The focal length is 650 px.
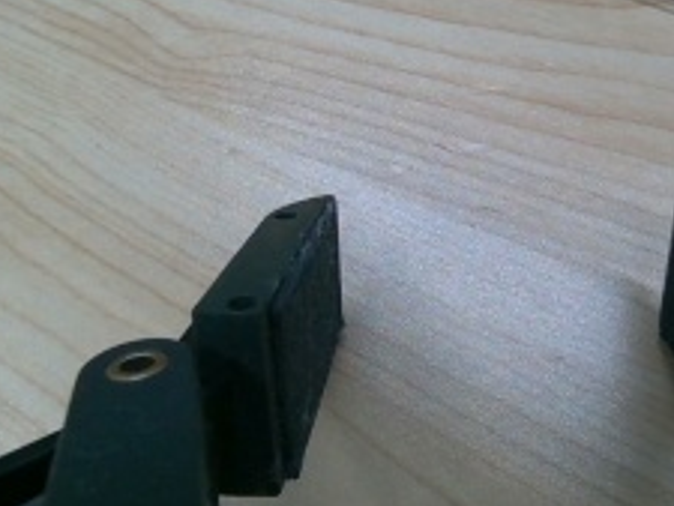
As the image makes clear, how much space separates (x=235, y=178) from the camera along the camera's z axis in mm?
126

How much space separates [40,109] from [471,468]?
109 mm

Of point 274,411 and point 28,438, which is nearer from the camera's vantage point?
point 274,411

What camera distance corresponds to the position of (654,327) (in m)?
0.100

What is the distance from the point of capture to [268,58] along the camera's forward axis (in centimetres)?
13.9

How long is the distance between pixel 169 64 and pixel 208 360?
92mm

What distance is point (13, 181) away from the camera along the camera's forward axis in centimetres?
13.3

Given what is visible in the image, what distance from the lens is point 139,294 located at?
11.8cm

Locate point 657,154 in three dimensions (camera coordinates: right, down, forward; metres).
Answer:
(0.060, -0.019, 0.114)

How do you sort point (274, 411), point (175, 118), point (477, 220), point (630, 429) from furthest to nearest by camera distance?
point (175, 118), point (477, 220), point (630, 429), point (274, 411)

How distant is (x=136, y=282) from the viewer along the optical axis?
0.119m

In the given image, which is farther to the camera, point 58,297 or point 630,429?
point 58,297

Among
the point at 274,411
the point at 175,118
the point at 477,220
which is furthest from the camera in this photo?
the point at 175,118

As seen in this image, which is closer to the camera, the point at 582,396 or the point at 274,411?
the point at 274,411

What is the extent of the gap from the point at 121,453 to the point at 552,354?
0.068m

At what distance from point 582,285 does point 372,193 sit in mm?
41

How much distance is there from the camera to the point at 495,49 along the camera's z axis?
132 mm

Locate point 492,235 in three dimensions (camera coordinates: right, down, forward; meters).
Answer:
(0.028, -0.003, 0.112)

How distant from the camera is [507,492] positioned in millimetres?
93

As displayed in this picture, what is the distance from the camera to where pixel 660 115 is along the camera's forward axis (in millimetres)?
118

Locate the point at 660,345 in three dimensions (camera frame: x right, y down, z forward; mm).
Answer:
(52, 15, 98)

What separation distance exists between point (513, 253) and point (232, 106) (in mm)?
64

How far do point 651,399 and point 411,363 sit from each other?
0.124 feet
